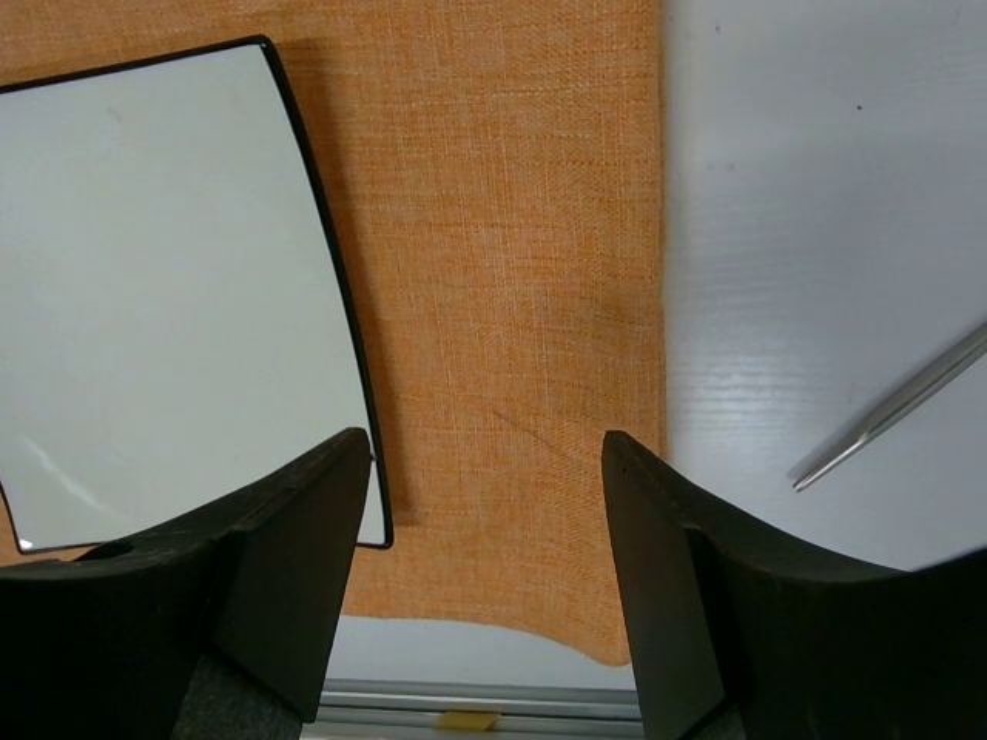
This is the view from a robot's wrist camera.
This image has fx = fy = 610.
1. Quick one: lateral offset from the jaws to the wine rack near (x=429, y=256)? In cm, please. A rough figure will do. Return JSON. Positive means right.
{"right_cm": null}
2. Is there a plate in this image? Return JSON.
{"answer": true}
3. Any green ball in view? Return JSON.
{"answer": false}
